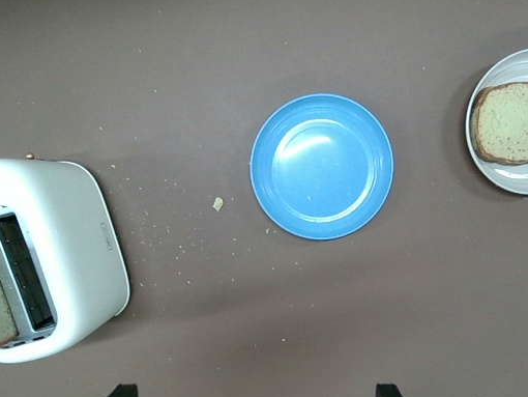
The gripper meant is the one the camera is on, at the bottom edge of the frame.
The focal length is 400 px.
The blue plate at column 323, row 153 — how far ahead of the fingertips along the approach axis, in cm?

approx. 42 cm

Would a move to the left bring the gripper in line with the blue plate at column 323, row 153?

no

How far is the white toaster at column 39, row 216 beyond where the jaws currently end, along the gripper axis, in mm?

approx. 262 mm

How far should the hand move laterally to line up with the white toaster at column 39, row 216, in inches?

10 in to the left

